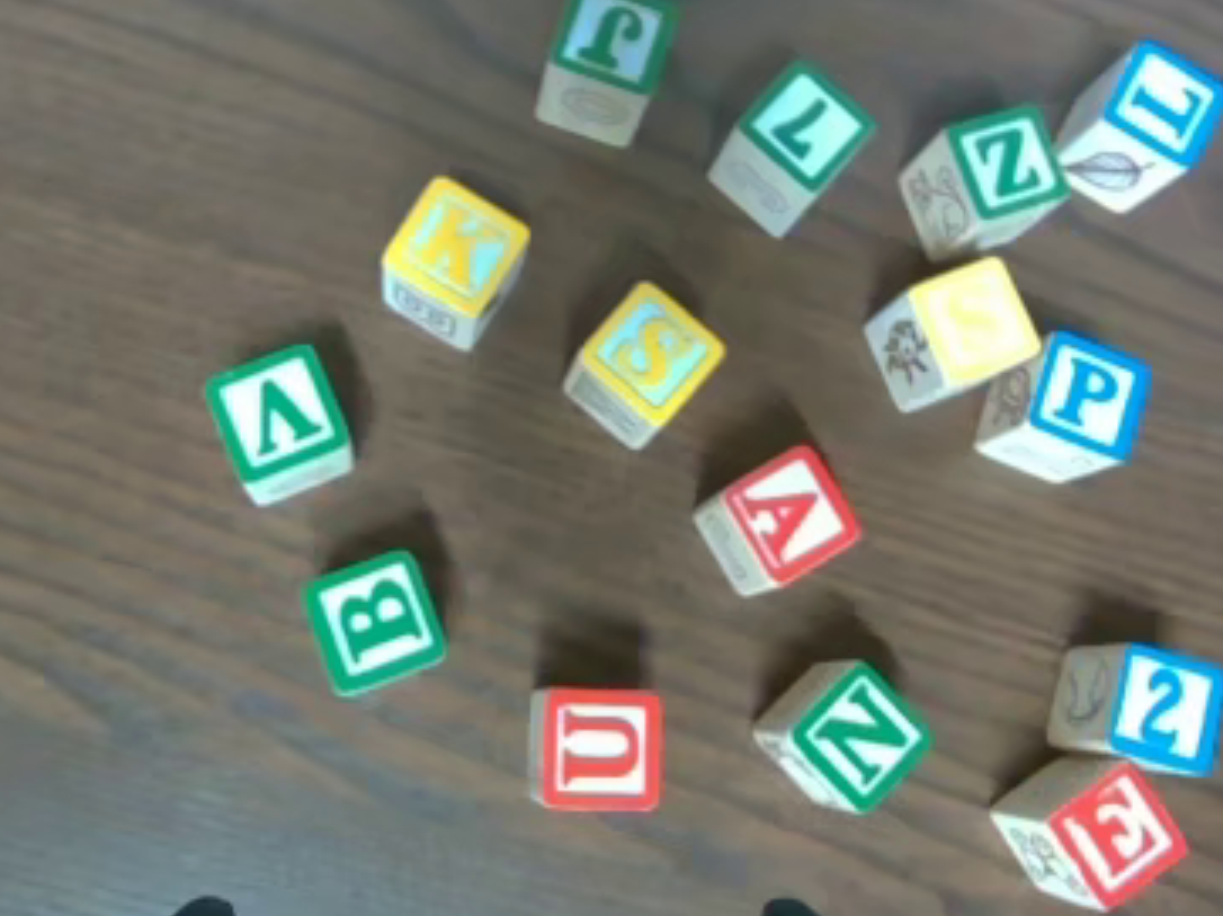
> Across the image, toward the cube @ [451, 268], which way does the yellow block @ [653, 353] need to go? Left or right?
left
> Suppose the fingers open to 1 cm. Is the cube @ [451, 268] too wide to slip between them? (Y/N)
Y
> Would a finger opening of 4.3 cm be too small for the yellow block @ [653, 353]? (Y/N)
N
